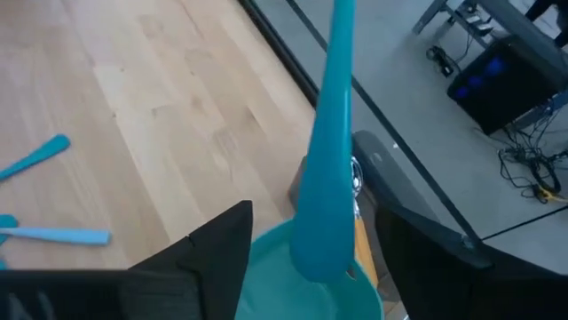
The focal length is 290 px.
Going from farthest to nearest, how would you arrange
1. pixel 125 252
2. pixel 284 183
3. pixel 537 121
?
pixel 537 121, pixel 284 183, pixel 125 252

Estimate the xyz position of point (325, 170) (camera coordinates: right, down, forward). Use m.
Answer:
(0.013, 0.003, 0.092)

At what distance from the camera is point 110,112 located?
1.283ft

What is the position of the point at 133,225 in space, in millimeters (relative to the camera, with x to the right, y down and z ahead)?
(-178, 74, 335)

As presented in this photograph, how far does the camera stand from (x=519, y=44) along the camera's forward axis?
185.6cm

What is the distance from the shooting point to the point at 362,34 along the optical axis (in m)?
2.30

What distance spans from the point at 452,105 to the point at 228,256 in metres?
2.53

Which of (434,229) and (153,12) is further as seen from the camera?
(153,12)

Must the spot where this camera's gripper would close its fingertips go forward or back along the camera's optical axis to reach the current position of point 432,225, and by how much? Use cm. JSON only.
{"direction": "back", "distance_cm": 2.7}

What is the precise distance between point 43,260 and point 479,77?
8.173 feet

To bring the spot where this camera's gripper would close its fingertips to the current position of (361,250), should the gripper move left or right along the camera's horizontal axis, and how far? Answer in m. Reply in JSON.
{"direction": "right", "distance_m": 0.092}

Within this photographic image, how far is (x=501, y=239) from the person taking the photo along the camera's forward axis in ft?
5.52

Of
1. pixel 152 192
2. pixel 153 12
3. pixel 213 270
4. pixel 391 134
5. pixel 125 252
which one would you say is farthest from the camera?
pixel 391 134

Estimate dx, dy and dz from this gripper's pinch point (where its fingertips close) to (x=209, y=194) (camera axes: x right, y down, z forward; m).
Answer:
(-0.112, 0.024, 0.272)

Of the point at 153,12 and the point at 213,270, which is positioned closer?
the point at 213,270

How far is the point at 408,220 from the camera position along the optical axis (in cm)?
8.5

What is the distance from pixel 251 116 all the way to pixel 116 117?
19.1 cm

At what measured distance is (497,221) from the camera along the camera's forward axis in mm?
1744

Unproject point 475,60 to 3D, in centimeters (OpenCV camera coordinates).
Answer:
(136.0, -72.5, 204.1)

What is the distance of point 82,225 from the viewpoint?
318 mm

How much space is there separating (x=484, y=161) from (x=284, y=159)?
206.9 centimetres

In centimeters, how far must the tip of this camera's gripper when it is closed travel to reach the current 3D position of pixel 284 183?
31.6

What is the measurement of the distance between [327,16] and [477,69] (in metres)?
1.17

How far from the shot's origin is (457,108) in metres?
2.20

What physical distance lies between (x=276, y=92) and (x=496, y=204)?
1.93 metres

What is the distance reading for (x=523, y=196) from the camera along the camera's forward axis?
6.341ft

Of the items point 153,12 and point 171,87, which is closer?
point 171,87
